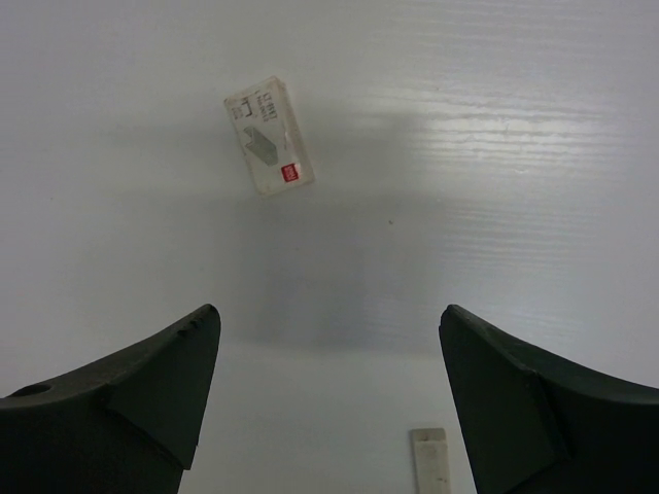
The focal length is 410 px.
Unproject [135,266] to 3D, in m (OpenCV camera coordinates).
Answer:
(-0.125, 0.010, 0.253)

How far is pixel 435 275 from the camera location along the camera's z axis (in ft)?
0.750

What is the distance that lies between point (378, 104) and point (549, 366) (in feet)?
0.531

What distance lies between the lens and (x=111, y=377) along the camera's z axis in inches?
3.21

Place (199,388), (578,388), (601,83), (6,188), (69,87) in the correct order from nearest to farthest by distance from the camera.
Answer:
(578,388) < (199,388) < (601,83) < (69,87) < (6,188)

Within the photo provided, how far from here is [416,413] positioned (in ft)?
0.830

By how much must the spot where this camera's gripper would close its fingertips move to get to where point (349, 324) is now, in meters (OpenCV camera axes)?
(0.011, 0.022, 0.095)

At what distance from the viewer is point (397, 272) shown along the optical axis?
0.758ft

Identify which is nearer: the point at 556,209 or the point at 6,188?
the point at 556,209

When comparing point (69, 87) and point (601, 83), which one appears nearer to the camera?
point (601, 83)

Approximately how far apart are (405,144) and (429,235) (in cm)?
5.1

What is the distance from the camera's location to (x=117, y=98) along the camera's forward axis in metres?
0.227

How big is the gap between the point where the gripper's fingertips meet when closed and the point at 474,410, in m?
0.059

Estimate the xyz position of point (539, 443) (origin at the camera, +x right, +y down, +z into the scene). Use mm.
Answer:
(39, 37, 77)

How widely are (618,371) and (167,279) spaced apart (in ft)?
0.893

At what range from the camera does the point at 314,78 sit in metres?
0.211

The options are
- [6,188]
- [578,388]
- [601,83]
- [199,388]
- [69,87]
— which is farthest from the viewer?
[6,188]

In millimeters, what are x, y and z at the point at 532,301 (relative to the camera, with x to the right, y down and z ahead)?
(111, 29, 225)

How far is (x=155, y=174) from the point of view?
0.236m

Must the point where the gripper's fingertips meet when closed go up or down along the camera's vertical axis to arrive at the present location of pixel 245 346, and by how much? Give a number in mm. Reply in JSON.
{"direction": "down", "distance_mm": 38}

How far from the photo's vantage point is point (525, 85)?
0.652 ft

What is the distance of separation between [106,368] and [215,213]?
0.158 meters

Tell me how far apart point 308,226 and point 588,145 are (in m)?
0.151

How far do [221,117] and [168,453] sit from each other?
17.5cm

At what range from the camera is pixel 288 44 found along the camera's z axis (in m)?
0.209

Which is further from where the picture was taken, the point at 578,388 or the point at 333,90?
the point at 333,90

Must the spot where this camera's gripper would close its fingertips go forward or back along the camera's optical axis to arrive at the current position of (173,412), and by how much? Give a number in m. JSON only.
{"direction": "back", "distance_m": 0.044}
